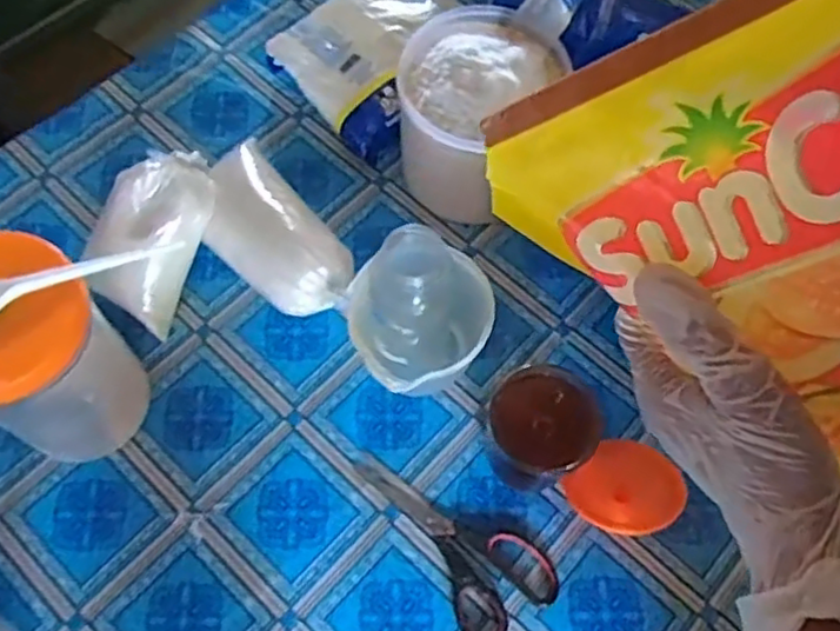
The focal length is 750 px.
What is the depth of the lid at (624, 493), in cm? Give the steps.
Opposite edges: (561, 488), (687, 488)
True size ≈ 8.6 cm
Apparent size = 687 − 561 = 126 px
Distance = focal length × true size ÷ apparent size = 750 × 8.6 ÷ 126 = 51.2 cm
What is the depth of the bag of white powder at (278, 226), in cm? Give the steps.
Opposite edges: (217, 162), (340, 306)
True size ≈ 14.4 cm
Apparent size = √((340 − 217)² + (306 − 162)²) = 189 px
Distance = focal length × true size ÷ apparent size = 750 × 14.4 ÷ 189 = 57.1 cm
